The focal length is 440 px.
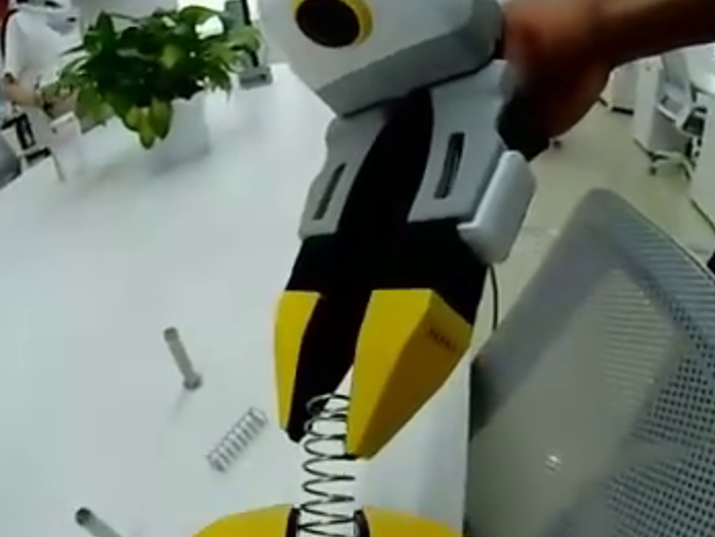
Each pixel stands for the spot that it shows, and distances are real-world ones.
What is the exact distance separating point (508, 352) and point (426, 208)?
0.715ft

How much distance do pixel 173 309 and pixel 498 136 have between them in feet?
1.24

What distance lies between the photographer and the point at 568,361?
25.6 centimetres

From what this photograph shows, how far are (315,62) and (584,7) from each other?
0.450 feet

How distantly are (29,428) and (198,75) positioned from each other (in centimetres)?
64.6

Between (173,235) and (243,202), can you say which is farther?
(243,202)

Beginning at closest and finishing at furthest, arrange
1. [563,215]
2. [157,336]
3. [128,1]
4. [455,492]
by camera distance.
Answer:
[455,492]
[157,336]
[563,215]
[128,1]

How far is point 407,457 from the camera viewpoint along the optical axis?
26.7cm

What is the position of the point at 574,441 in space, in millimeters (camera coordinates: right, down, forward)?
(136, 103, 229)

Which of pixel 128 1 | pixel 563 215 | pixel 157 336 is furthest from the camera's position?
pixel 128 1

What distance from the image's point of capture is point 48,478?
248 millimetres

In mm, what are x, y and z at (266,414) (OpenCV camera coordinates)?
(-67, 107, 302)

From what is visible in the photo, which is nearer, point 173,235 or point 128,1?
point 173,235

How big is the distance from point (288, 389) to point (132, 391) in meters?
0.27

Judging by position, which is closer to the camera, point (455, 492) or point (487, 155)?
point (487, 155)

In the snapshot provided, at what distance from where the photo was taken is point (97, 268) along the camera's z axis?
49.2cm

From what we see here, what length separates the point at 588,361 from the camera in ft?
0.78

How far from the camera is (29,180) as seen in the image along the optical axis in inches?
36.29

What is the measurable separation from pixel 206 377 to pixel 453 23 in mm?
313

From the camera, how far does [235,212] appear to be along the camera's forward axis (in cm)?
57.7

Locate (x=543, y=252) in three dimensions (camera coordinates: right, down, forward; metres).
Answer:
(0.858, -0.089, 1.882)

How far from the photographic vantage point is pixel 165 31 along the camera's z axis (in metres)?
0.61

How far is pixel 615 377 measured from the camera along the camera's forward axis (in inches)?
8.40
